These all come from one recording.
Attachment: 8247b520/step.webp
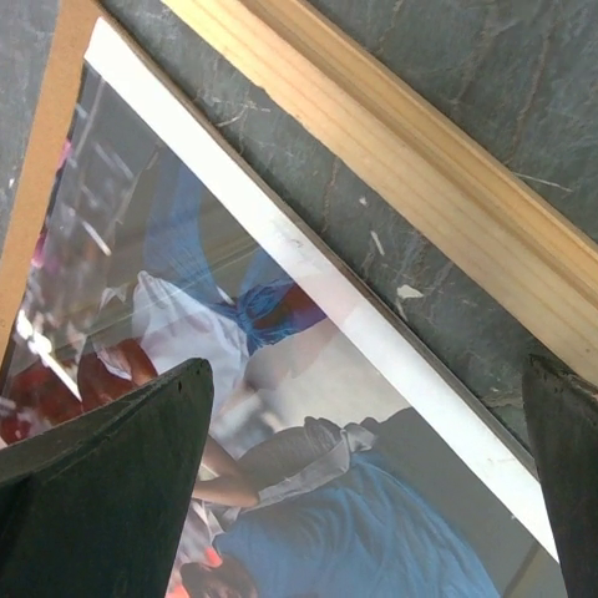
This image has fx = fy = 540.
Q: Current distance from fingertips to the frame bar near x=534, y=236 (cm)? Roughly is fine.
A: 6
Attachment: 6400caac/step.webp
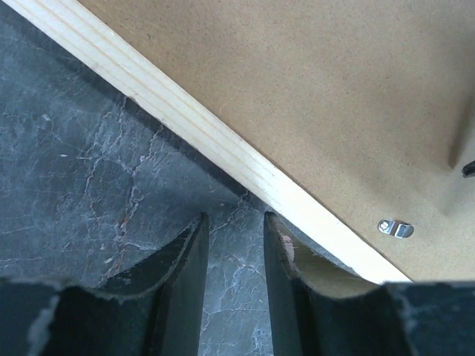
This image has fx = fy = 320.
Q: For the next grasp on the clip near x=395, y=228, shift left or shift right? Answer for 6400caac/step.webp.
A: right
